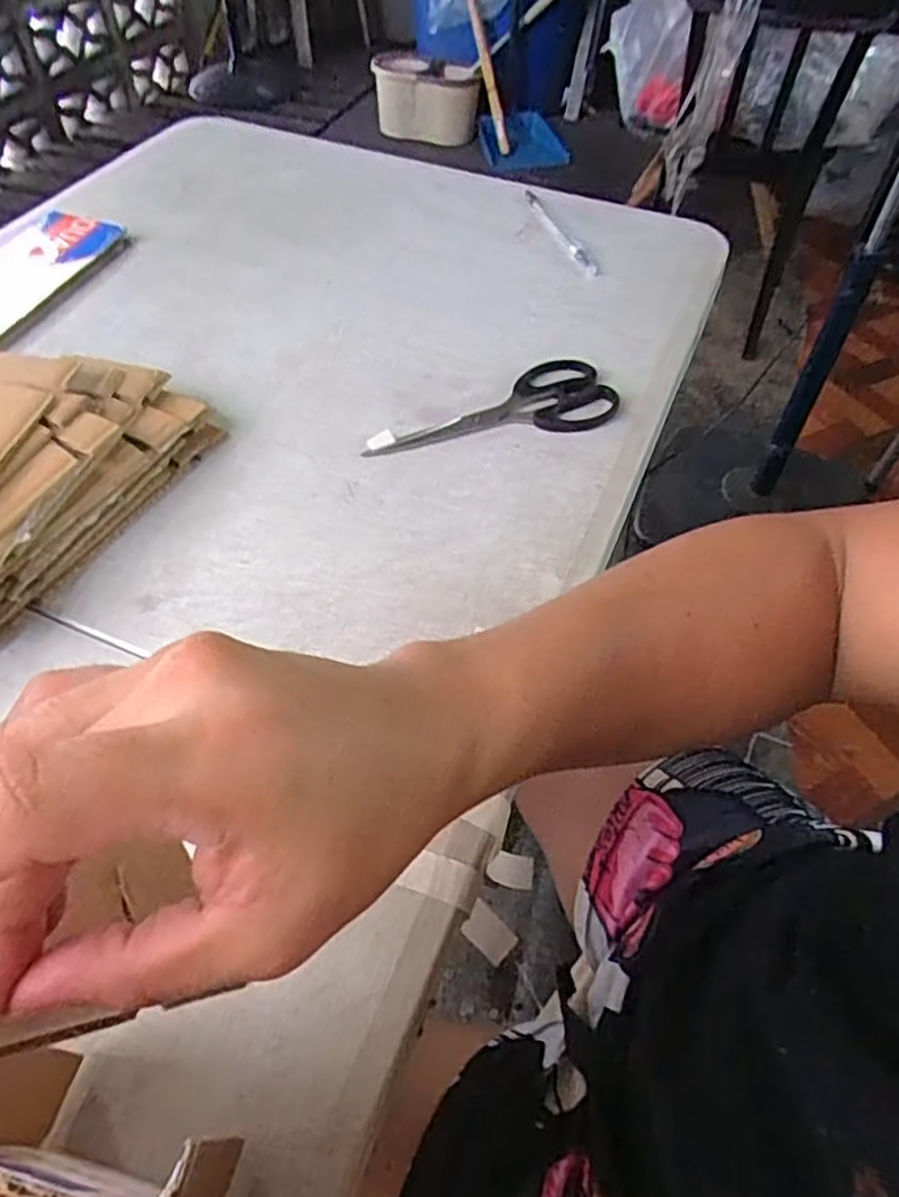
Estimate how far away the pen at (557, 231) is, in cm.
65.7
